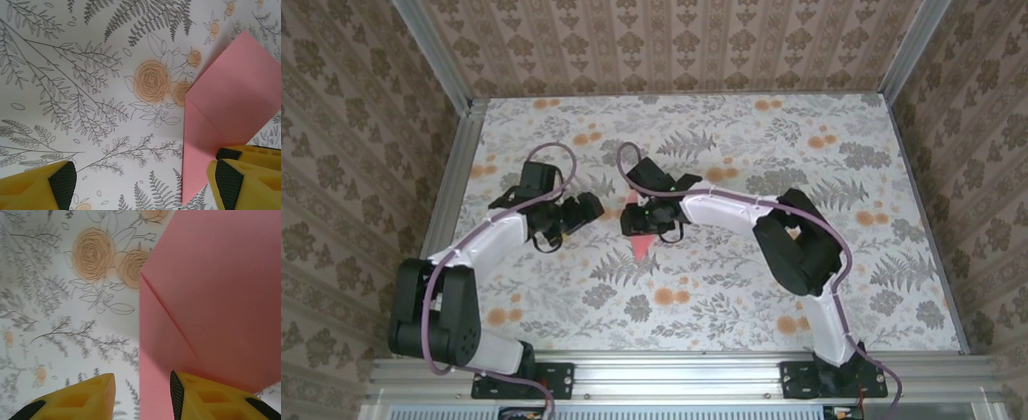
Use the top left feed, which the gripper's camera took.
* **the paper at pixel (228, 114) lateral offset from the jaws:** Right: 9 centimeters
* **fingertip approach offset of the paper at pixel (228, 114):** 10 centimeters
